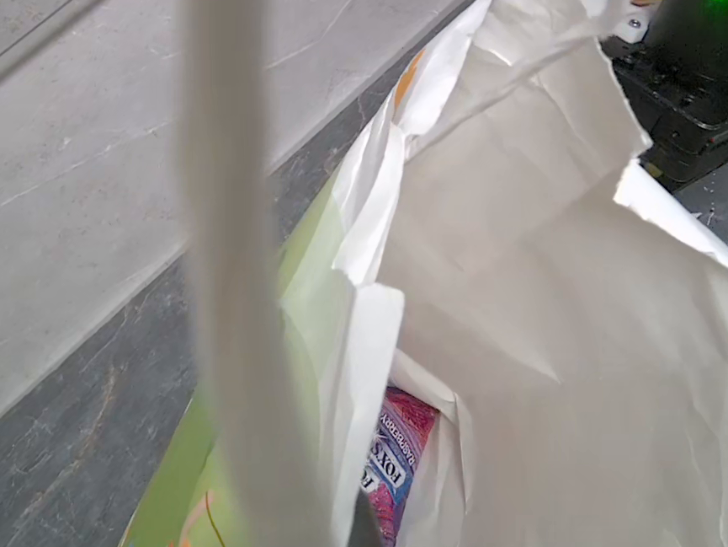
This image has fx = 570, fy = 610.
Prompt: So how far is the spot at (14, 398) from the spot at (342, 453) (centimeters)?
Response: around 56.9 centimeters

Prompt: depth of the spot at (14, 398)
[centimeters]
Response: around 53.3 centimeters

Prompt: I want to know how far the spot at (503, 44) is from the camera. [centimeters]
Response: around 14.7 centimeters

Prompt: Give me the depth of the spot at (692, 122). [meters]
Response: around 0.235 meters

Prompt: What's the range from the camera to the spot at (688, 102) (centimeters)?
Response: around 24.4 centimeters

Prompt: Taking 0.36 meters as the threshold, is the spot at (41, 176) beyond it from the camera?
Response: yep

